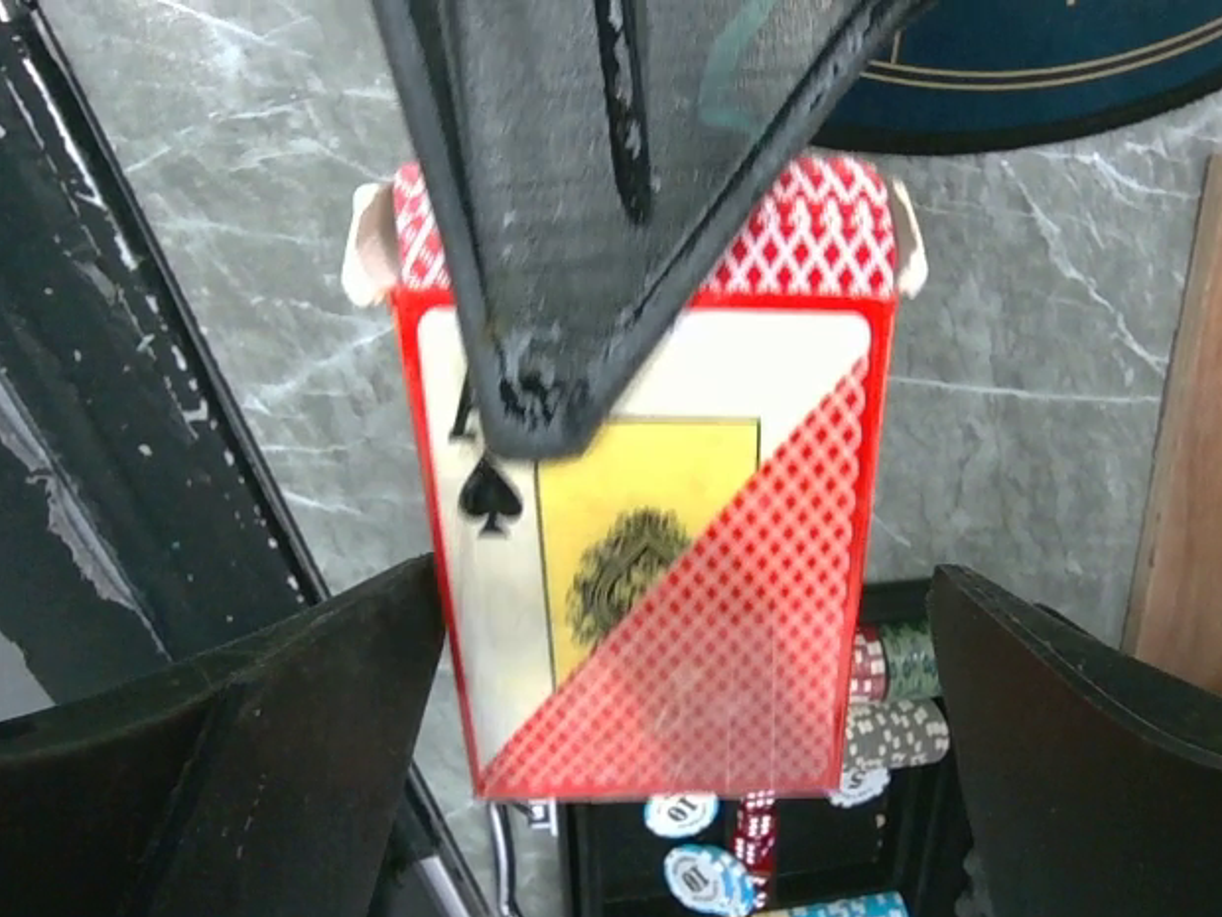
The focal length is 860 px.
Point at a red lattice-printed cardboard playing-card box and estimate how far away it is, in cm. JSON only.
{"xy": [651, 561], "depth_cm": 12.5}
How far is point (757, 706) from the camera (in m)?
0.137
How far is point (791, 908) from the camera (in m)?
0.483
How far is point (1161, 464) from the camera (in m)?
0.435
